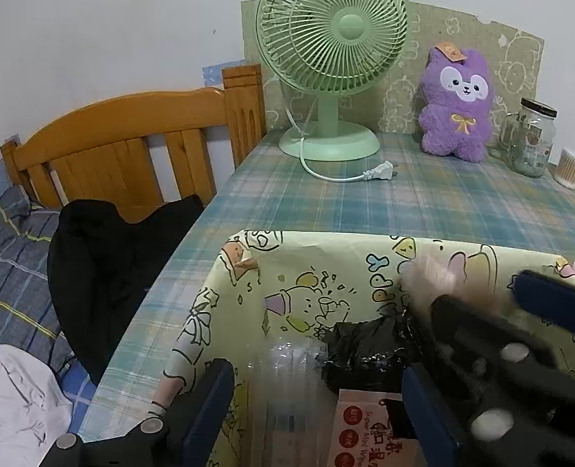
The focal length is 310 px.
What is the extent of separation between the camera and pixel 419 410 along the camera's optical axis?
0.07 metres

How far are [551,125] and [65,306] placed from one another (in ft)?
3.31

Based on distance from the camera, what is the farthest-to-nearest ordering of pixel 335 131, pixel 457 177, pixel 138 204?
pixel 138 204, pixel 335 131, pixel 457 177

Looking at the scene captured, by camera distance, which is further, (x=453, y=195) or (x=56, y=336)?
(x=56, y=336)

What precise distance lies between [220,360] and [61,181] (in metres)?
1.00

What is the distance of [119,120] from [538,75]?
36.26 inches

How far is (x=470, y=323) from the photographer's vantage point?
0.09 m

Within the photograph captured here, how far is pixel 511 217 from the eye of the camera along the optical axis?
336mm

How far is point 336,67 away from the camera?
0.36m

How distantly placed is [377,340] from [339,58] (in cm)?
34.9

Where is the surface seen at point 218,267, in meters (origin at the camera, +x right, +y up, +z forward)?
(-0.032, -0.015, 0.140)

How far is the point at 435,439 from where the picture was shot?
58mm

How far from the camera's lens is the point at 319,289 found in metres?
0.17

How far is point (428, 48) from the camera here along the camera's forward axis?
478mm

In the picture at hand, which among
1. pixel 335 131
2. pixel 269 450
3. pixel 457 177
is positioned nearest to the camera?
pixel 269 450

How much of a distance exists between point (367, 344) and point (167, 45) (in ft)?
2.27

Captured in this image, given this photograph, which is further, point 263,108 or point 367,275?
point 263,108

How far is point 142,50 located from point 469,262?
2.420ft

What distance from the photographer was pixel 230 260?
5.81 inches

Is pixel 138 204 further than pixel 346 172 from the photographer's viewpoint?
Yes

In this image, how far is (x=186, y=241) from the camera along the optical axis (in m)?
0.33

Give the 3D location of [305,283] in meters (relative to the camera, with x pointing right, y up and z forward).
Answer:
(0.010, -0.027, 0.165)

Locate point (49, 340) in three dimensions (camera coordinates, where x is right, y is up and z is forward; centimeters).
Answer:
(-53.4, -20.5, 51.5)
